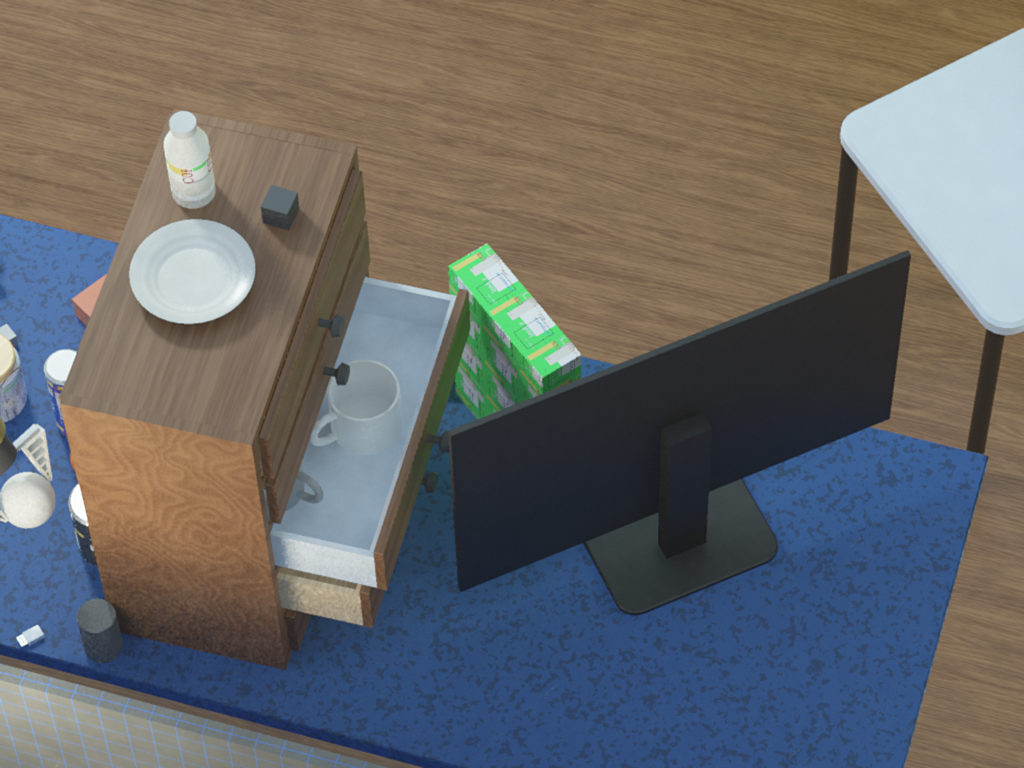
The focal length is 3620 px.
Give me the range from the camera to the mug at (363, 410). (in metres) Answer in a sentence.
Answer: I'd say 4.37 meters.
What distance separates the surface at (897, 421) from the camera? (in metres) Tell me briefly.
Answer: Close to 5.59 meters.
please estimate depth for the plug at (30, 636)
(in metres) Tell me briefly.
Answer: Approximately 4.46 meters.
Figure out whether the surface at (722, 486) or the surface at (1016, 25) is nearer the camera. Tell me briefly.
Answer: The surface at (722, 486), I think.
